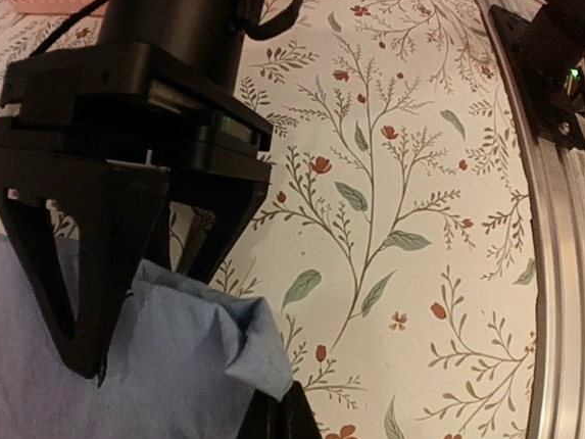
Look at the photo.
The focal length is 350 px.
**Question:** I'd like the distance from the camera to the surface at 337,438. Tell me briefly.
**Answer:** Seen from the camera, the surface at 337,438 lies at a depth of 14.7 centimetres.

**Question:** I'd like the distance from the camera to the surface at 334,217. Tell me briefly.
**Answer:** Seen from the camera, the surface at 334,217 lies at a depth of 19.3 centimetres.

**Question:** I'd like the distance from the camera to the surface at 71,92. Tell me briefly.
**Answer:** Seen from the camera, the surface at 71,92 lies at a depth of 6.8 centimetres.

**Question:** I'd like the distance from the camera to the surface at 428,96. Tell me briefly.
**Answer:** Seen from the camera, the surface at 428,96 lies at a depth of 24.1 centimetres.

